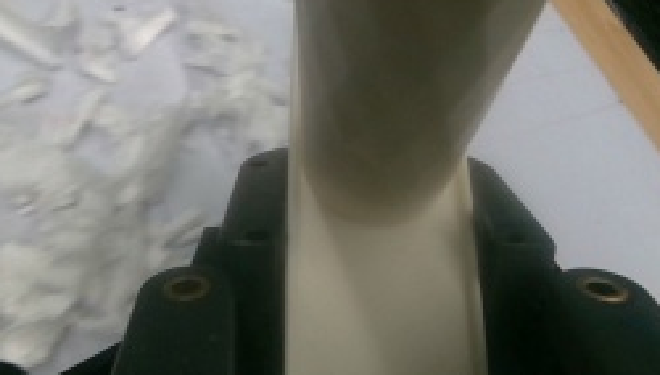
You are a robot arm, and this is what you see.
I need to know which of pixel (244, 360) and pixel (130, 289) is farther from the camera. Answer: pixel (130, 289)
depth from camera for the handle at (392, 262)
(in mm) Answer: 85 millimetres
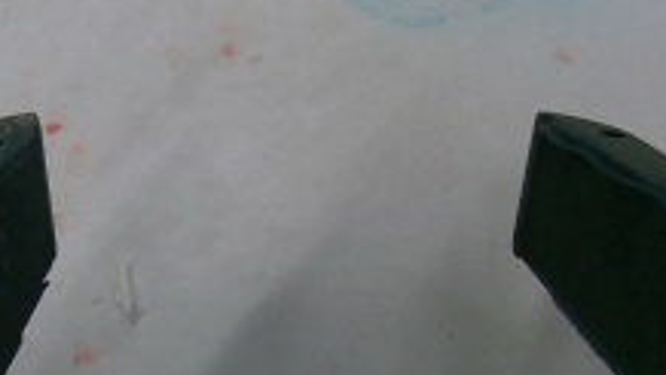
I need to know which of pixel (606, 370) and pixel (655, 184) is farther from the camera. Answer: pixel (606, 370)
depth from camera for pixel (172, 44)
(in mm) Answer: 158 millimetres
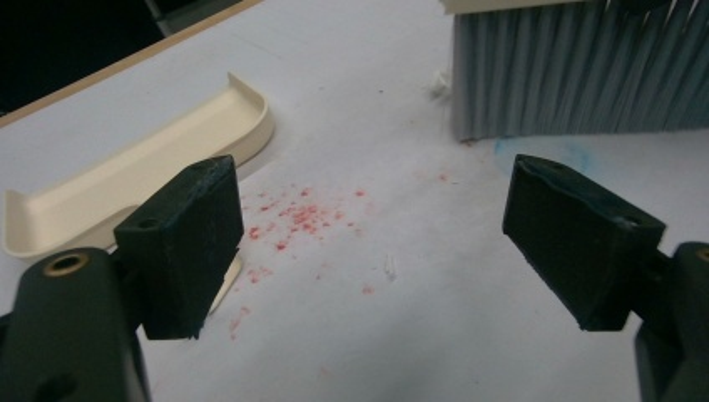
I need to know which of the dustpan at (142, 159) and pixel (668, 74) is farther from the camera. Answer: the dustpan at (142, 159)
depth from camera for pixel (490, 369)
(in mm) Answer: 132 millimetres
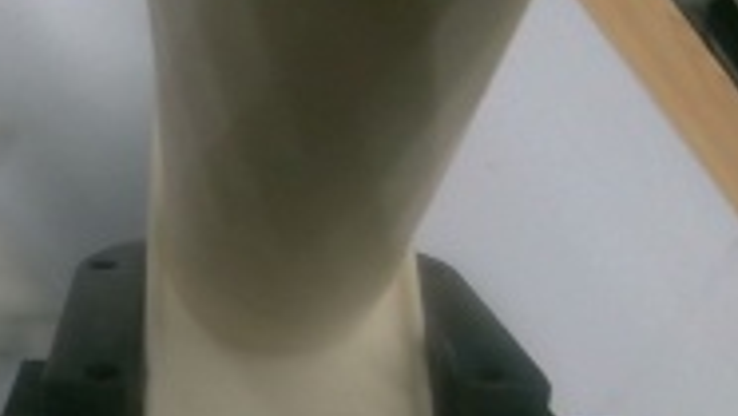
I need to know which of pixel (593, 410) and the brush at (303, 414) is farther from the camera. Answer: pixel (593, 410)
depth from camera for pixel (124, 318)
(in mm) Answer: 87 millimetres
